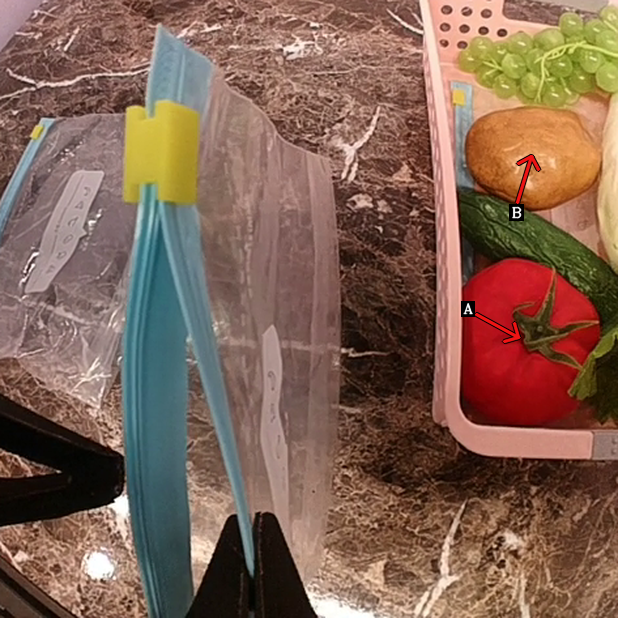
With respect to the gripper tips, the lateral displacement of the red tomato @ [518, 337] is 11.5 cm to the right.
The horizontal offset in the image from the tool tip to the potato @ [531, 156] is 15.3 cm to the right.
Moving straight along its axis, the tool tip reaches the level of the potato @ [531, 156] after 15.7 cm.
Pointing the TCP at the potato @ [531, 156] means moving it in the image up.
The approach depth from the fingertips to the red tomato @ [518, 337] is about 8.5 cm.
